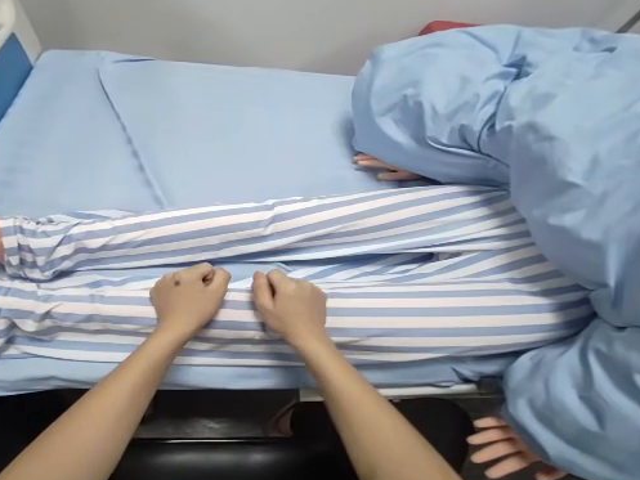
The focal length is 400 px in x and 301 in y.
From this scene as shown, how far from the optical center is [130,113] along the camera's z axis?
29.34 inches

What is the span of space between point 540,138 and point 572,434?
0.434 meters

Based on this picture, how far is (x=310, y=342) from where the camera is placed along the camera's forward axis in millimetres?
412

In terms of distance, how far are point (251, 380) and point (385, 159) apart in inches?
21.75

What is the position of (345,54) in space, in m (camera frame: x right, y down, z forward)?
(0.063, -0.744, 1.301)

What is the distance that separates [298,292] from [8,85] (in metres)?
0.770

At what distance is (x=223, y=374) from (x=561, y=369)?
398 mm

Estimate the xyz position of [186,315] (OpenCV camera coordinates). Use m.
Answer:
(-0.139, 0.102, 0.390)

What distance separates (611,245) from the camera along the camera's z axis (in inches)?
17.97

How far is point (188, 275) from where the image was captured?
410mm

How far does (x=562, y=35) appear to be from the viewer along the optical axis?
2.159ft

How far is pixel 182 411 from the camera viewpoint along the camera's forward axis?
38.16 inches

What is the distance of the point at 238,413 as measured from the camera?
946mm

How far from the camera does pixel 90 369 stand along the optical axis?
0.448 metres

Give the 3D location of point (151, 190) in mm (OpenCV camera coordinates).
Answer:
(-284, -109, 641)

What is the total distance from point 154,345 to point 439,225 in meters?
0.467

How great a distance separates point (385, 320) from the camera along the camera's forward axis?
1.620 feet
